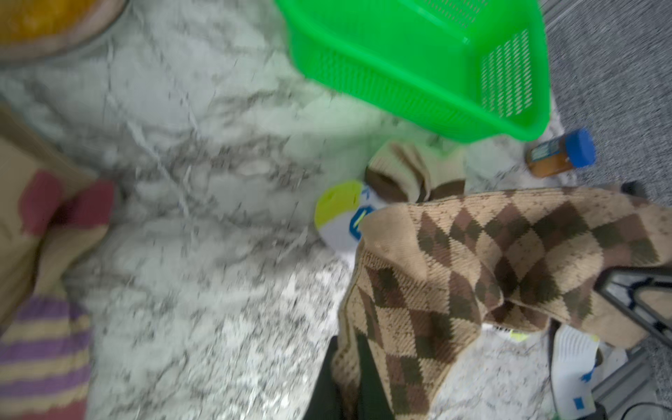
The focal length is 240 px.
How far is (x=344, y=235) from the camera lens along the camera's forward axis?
26.4 cm

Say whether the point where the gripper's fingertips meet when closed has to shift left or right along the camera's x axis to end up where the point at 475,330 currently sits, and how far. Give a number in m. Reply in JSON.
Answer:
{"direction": "right", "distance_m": 0.069}

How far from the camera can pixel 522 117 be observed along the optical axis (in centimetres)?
32.8

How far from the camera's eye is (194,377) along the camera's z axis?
0.20 metres

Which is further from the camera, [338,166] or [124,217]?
[338,166]

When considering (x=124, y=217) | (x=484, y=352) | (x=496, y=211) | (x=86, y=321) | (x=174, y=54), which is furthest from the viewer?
(x=484, y=352)

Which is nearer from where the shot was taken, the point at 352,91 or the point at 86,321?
the point at 86,321

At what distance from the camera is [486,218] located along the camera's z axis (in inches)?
5.97

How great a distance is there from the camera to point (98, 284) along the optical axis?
0.19 m

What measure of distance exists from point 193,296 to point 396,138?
11.59 inches

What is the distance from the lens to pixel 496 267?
16.3cm

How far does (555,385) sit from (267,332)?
44.2 centimetres

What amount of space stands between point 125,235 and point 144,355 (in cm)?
9.5

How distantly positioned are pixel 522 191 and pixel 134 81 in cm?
33.8

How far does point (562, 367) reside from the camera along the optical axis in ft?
1.19

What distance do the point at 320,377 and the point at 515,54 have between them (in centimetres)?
48.6

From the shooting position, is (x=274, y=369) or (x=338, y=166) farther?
(x=338, y=166)

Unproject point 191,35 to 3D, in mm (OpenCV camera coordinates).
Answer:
(-162, -178, 250)

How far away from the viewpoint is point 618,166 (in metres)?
0.49

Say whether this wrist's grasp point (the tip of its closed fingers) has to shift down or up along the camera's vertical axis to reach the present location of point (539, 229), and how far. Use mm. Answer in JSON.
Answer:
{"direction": "up", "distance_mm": 41}

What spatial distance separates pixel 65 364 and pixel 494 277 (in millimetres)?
288

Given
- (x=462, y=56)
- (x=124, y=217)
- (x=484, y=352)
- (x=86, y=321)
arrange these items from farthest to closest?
(x=462, y=56)
(x=484, y=352)
(x=124, y=217)
(x=86, y=321)

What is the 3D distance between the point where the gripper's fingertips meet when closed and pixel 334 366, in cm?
2.2

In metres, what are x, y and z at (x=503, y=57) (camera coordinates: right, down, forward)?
(0.258, -0.237, 0.379)

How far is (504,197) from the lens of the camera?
14.8cm

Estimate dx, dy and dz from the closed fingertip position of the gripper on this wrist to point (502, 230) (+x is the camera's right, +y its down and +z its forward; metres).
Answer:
(0.105, -0.041, 0.060)

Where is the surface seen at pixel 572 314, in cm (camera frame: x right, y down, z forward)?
(13.7, 5.6, 14.1)
